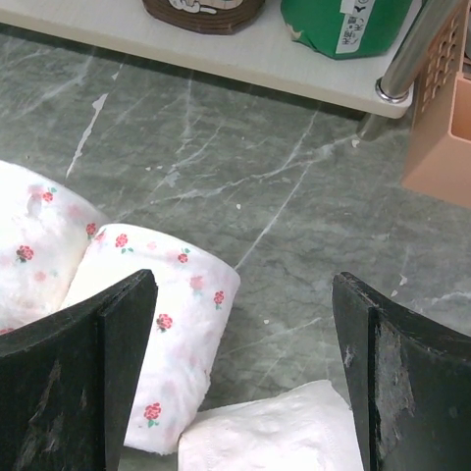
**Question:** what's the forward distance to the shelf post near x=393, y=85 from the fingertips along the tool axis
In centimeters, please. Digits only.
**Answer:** 22.3

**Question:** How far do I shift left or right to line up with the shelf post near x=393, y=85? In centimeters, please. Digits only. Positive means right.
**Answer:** +11.8

